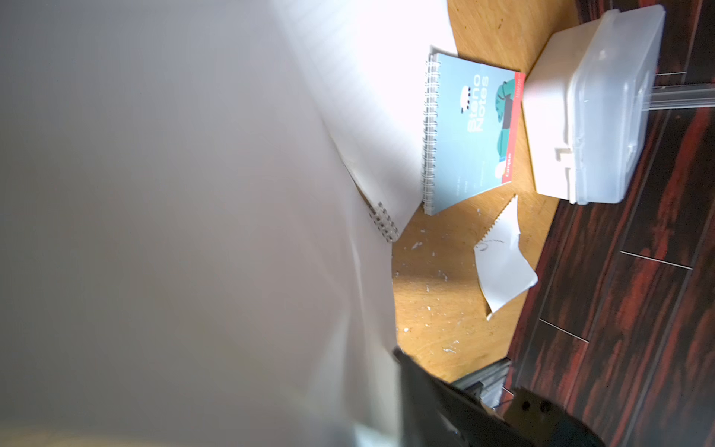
How much is the distance from point (642, 111) to point (449, 55)?
(A) 0.346 m (B) 0.950 m (C) 0.574 m
A

How much is the distance from point (482, 152) to point (482, 357)?
(A) 0.262 m (B) 0.144 m (C) 0.875 m (D) 0.479 m
D

How much is the distance from point (638, 381) to point (482, 141)?
(A) 1.242 m (B) 0.648 m (C) 2.378 m (D) 0.338 m
B

Point (642, 111) and point (446, 91): which of them is farther from the lens?
(A) point (446, 91) (B) point (642, 111)
B

Need depth of point (482, 357) from the camera.
(A) 0.597 m (B) 0.385 m
A

